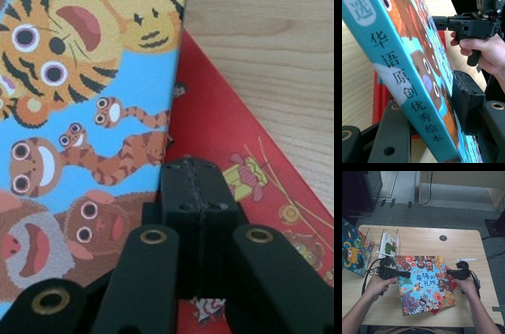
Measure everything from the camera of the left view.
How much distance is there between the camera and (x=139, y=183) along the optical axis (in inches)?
3.63

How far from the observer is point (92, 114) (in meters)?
0.09

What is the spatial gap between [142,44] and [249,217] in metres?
0.06

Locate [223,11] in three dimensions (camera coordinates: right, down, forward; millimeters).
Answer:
(28, -77, 157)

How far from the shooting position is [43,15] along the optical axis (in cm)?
8.8

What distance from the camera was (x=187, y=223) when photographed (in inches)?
2.92

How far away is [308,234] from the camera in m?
0.10

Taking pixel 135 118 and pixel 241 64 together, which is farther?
pixel 241 64

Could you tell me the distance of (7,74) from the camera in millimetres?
89

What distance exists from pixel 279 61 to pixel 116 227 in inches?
3.90

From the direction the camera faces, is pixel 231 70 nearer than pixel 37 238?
No

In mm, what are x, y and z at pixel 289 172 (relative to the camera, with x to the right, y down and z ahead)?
(41, 2, 108)

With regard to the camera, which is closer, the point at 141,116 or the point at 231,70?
the point at 141,116

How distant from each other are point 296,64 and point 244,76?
0.02 m

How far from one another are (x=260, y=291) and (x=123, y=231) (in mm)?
45

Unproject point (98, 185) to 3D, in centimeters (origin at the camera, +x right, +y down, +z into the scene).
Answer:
(-2.0, 0.5, 9.2)

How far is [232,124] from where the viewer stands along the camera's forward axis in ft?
0.40

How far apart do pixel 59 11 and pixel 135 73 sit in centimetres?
2.7

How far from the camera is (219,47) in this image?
5.91 inches

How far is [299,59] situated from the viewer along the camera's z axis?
13.4 cm
